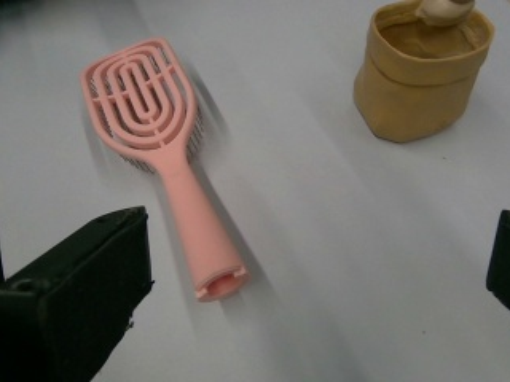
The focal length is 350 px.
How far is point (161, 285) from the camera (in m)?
0.214
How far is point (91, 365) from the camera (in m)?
0.066
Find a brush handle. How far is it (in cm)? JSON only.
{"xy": [219, 272], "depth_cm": 17.9}
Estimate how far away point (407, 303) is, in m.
0.206
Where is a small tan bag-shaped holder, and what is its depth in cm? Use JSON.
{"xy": [423, 61], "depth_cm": 20.2}
